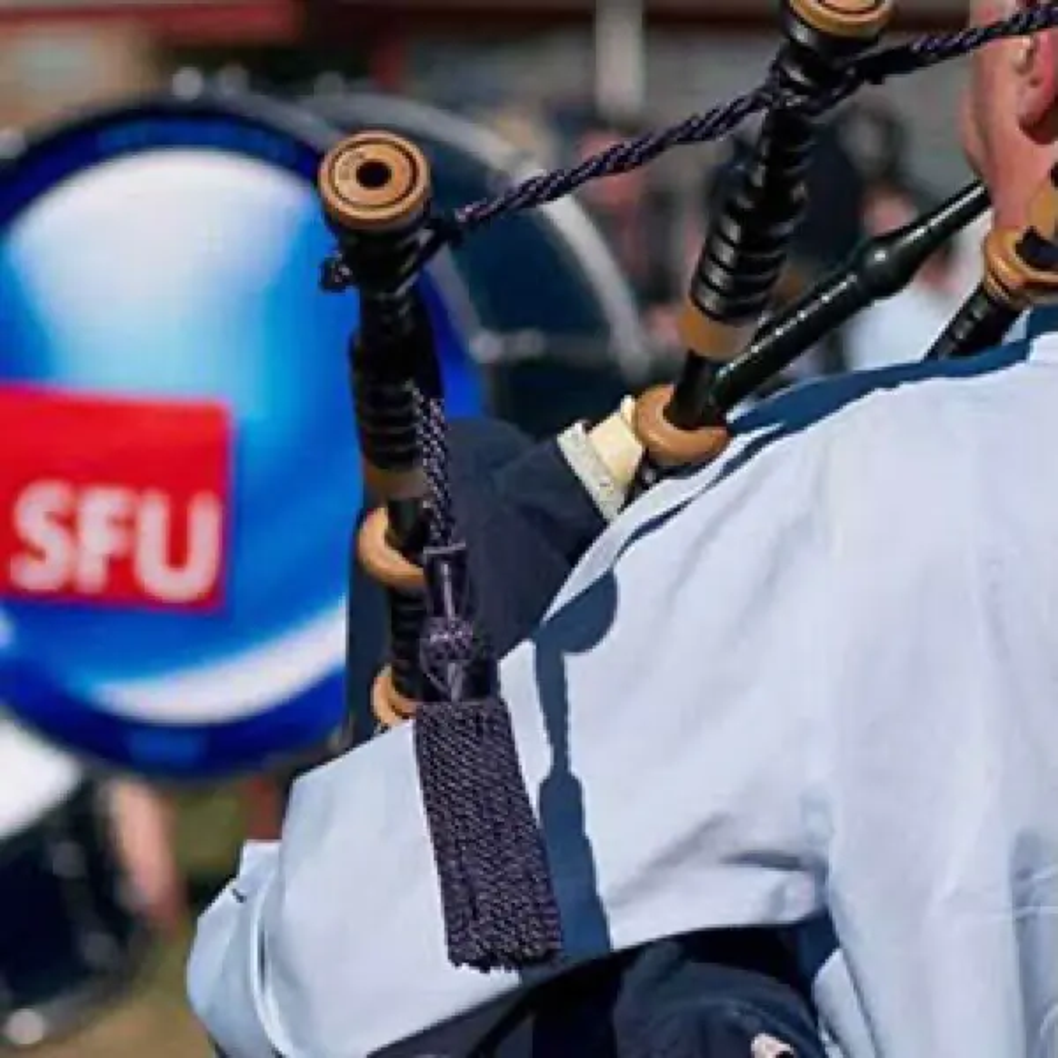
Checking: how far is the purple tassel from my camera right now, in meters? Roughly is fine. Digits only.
1.7

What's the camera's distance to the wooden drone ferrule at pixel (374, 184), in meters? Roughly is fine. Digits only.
1.7

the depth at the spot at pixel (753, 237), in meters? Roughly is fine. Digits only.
1.7

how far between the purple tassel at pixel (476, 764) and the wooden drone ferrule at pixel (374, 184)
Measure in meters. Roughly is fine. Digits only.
0.2

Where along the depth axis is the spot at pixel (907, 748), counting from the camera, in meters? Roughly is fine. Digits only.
1.7

